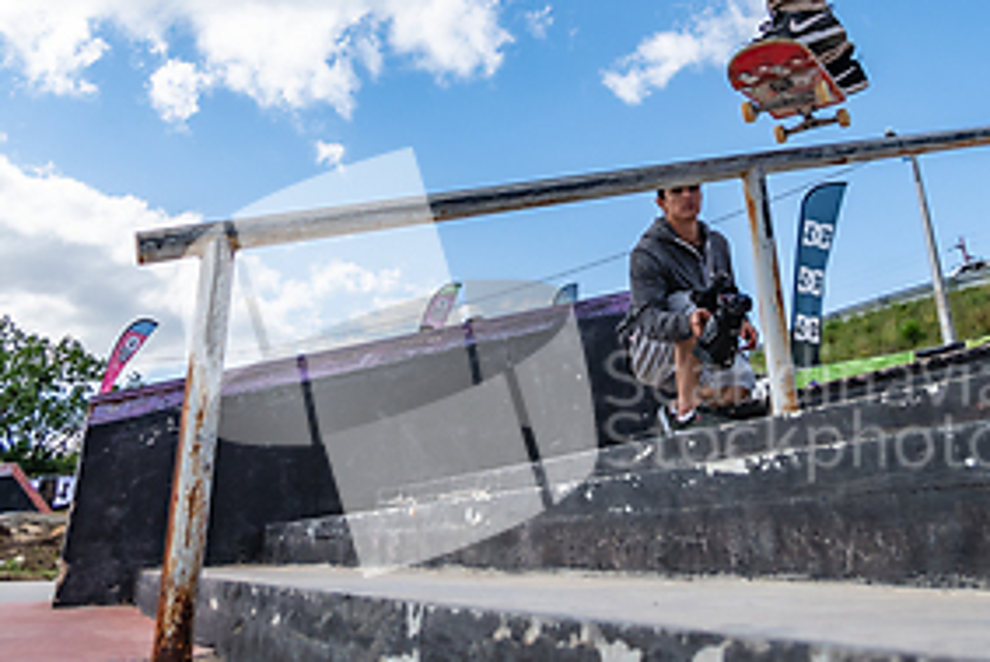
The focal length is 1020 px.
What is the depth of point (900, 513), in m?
1.645
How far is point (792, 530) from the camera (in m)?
1.809
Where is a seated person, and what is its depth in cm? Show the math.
Location: (680, 316)
Opposite edges: (666, 190), (701, 422)
Span in the image = √((701 − 666)² + (422 − 190)²) = 235 px
Actual span ≈ 77.0 cm
Distance = focal length × actual span ÷ span in the image = 1020 × 77.0 ÷ 235 = 334.2 cm
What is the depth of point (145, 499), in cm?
461.9
